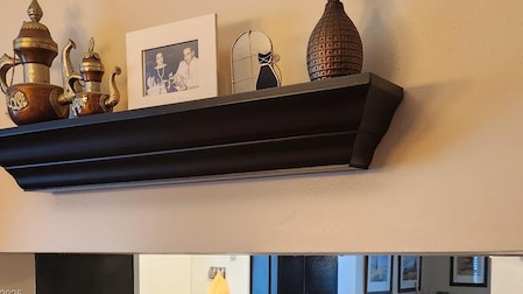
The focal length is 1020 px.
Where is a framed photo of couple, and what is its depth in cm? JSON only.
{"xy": [172, 62], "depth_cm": 169.1}
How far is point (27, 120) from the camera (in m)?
1.80
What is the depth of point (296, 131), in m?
1.54
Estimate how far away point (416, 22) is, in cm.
153.0
